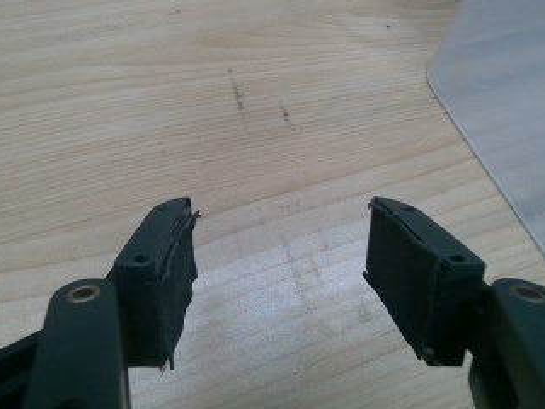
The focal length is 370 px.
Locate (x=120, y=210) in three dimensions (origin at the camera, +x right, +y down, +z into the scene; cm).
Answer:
(-6.8, 0.3, 15.9)

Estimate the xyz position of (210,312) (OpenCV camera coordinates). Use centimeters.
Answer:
(-2.4, 4.2, 14.3)

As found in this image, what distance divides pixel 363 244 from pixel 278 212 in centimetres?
3.9

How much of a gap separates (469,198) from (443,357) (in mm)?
113

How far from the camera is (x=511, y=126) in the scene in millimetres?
167

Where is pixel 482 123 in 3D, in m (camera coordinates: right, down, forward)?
(0.098, -0.038, 0.180)

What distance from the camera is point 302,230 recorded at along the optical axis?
0.16 metres

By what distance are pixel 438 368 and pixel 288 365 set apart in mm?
55

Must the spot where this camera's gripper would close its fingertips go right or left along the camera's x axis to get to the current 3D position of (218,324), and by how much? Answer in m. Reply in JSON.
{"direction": "left", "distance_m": 0.022}

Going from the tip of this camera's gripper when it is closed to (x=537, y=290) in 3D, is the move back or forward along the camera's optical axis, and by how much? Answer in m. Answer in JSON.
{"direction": "back", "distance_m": 0.042}

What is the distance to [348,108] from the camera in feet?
0.63

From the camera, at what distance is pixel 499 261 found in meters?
0.16

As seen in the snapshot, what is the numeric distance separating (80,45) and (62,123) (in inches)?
2.19

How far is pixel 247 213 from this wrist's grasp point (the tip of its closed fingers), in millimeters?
51

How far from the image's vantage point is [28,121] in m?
0.17

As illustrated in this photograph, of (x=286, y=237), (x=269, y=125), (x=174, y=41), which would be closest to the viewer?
(x=286, y=237)

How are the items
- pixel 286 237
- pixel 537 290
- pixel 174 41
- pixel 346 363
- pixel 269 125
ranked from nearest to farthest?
pixel 537 290 < pixel 346 363 < pixel 286 237 < pixel 269 125 < pixel 174 41

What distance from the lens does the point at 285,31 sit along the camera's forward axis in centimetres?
21.5

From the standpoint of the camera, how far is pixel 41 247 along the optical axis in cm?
14.8

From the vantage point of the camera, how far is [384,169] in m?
0.18

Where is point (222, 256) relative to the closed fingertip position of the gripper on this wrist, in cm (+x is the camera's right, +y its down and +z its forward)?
(-2.3, 1.5, 4.0)

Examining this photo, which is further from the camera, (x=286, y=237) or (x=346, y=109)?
(x=346, y=109)

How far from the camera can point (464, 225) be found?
16.8cm

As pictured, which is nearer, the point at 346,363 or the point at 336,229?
the point at 346,363

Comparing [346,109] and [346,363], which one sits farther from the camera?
[346,109]

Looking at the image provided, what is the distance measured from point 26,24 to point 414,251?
24.4 centimetres
